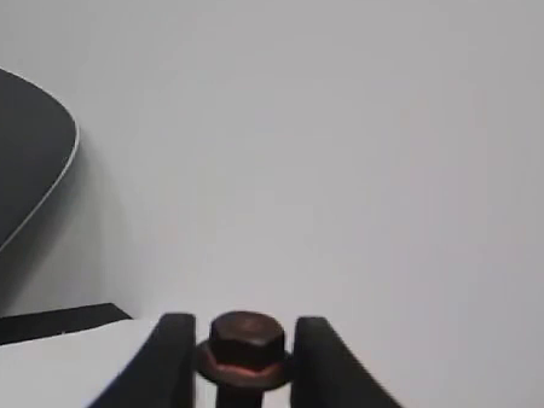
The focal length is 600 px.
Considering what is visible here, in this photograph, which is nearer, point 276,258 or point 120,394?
point 120,394

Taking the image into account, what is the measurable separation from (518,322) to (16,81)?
869 millimetres

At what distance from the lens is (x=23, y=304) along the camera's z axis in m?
1.04

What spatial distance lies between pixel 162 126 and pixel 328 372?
0.84 meters

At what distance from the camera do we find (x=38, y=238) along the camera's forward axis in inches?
40.44

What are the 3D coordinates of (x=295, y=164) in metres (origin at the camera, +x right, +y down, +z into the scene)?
(0.032, -0.053, 0.805)

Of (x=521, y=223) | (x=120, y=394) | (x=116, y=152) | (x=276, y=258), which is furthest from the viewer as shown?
(x=116, y=152)

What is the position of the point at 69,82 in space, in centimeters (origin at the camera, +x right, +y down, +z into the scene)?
(-34.0, -20.4, 98.7)

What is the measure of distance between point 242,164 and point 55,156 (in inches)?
12.23

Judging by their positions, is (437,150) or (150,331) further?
(150,331)

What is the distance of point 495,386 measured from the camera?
69.7 cm

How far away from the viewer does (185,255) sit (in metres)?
0.89

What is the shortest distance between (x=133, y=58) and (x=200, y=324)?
0.42m

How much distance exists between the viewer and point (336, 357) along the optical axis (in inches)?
3.88

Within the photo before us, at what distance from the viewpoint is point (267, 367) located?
111mm

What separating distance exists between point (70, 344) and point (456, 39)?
596 millimetres

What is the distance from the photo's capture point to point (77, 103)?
0.98m

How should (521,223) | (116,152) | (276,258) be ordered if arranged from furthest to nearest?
1. (116,152)
2. (276,258)
3. (521,223)

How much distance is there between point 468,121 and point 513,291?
197 mm

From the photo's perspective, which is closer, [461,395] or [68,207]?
[461,395]

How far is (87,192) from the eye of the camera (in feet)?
3.20

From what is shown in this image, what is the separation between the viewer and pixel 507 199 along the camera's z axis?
2.248ft

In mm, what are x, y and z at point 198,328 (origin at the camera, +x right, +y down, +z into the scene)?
(-107, 184, 872)
